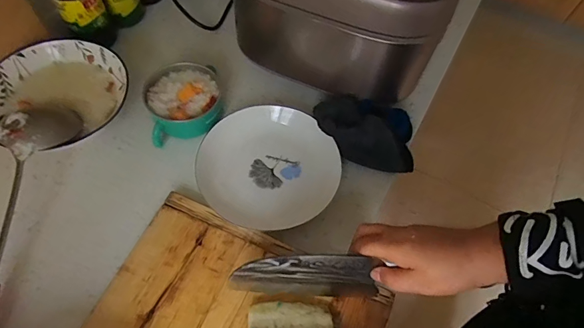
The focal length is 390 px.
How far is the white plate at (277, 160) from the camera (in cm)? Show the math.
Opposite edges: (194, 168), (341, 168)
Actual size: about 20.7 cm
Size in the image = 341 - 194 = 147 px
Distance from the camera = focal length * actual size / size in the image = 390 * 20.7 / 147 = 54.9 cm
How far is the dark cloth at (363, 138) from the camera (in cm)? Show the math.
Opposite edges: (313, 116), (407, 147)
Actual size: about 14.4 cm
Size in the image = sqrt((407 - 313)^2 + (147 - 116)^2) = 99 px
Distance from the camera = focal length * actual size / size in the image = 390 * 14.4 / 99 = 56.7 cm
